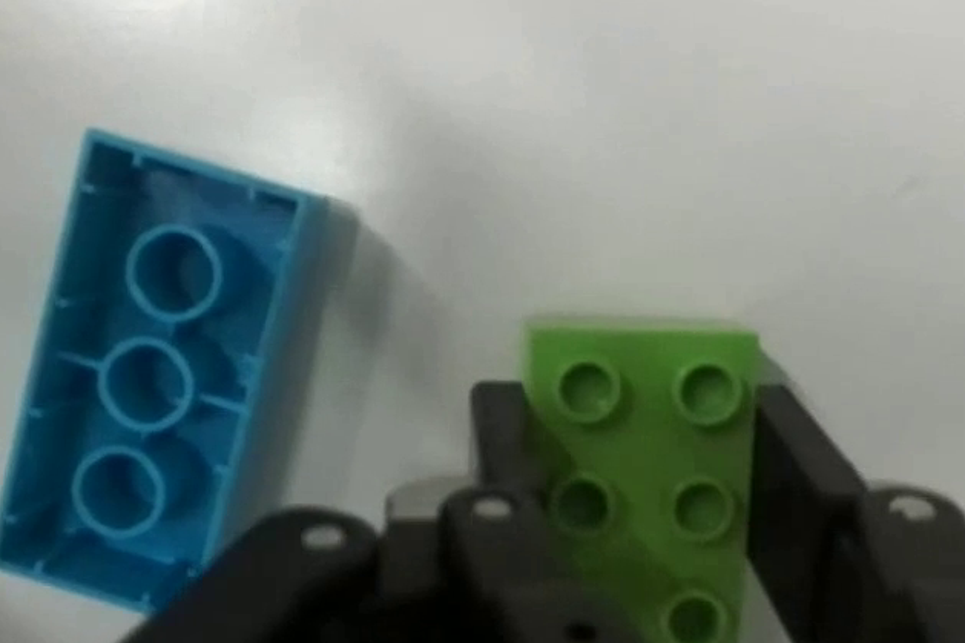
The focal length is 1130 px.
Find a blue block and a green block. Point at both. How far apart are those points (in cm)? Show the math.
Blue block: pixel (181, 287), depth ~ 16.2 cm
Green block: pixel (638, 387), depth ~ 16.2 cm
Difference across the image ~ 6.7 cm
Depth difference = 16.2 - 16.2 = 0.0 cm
Straight-line distance = sqrt(difference across the image**2 + depth difference**2) = sqrt(6.7**2 + 0.0**2) = 6.7 cm
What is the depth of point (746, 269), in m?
0.172
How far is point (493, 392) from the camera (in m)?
0.162
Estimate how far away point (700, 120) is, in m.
0.169
